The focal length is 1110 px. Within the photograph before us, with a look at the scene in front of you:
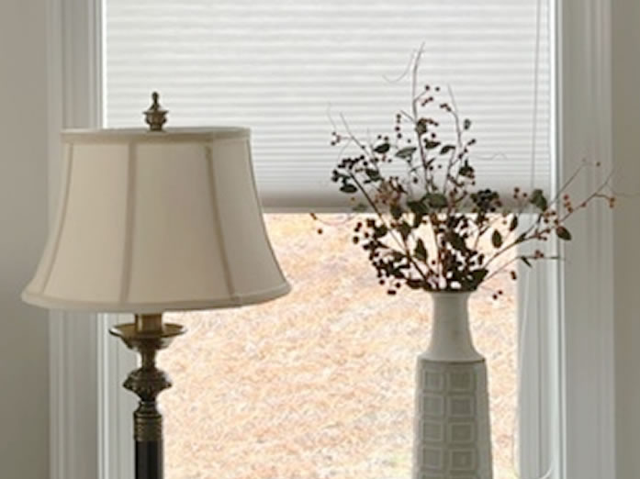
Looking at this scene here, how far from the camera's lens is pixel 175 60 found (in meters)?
2.01

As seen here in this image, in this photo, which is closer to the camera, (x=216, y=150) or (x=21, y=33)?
(x=216, y=150)

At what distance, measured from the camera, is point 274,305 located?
2.11 meters

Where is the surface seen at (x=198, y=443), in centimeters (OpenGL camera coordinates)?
(-23, -39, -211)

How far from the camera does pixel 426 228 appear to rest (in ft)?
6.91

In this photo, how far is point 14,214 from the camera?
6.61 feet

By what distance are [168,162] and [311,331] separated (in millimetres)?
678

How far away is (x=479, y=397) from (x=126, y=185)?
0.70 meters

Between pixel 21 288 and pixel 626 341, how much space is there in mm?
1118

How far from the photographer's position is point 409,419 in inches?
83.7

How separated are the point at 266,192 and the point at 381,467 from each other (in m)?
0.58

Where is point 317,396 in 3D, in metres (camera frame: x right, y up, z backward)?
(-0.01, -0.30, -2.12)

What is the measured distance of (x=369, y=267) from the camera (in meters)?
2.12

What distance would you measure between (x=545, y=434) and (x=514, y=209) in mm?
438

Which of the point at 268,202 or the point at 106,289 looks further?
the point at 268,202

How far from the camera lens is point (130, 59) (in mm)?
2010

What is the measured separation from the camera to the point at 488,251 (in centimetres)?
211

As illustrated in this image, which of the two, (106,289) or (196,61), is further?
(196,61)

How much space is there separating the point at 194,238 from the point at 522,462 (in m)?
0.93

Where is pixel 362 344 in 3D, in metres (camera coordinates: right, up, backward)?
(0.08, -0.20, -2.12)

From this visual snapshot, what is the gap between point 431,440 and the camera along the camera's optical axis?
5.99 feet
